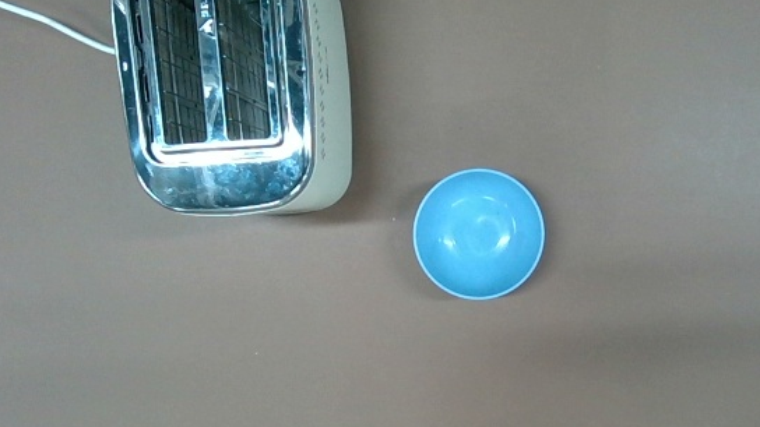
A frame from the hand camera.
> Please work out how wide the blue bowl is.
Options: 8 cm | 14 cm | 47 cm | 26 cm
14 cm
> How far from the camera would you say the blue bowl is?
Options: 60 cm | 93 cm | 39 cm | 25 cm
60 cm
